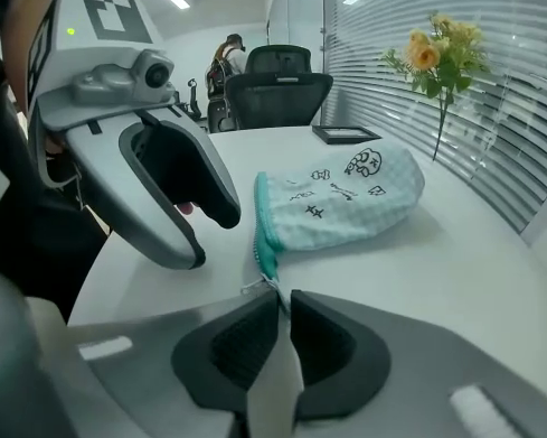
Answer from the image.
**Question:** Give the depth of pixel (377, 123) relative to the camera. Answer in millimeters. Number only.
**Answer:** 495

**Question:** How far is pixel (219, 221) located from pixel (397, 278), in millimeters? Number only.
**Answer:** 158

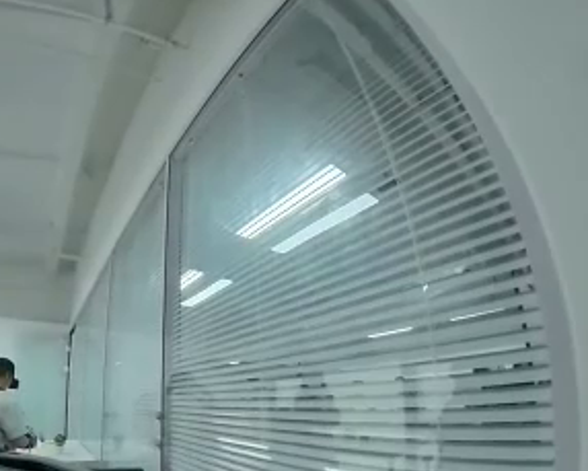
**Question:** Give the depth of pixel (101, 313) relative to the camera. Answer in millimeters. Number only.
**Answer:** 2083

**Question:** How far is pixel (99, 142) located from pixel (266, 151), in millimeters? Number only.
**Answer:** 2501

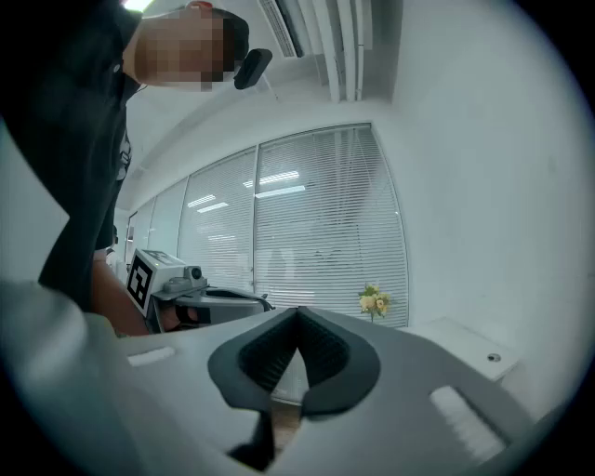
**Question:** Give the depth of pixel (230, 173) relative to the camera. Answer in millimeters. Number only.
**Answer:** 1308

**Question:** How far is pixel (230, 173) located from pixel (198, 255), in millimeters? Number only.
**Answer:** 902

